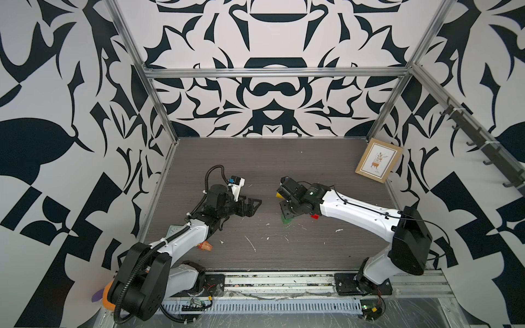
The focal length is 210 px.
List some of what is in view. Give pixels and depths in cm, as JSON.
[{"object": "white slotted cable duct", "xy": [348, 305], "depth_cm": 72.2}, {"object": "wooden framed picture", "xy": [379, 160], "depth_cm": 101.4}, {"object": "aluminium base rail", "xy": [430, 283], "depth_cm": 77.5}]
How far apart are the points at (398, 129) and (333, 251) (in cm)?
68.0
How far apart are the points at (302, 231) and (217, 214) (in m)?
0.402
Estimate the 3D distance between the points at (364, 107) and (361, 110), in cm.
1.7
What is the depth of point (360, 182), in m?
1.058
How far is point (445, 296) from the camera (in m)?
0.738
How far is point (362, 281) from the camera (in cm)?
66.2
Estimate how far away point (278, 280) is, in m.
0.776
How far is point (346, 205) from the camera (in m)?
0.524
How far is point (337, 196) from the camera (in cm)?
55.1
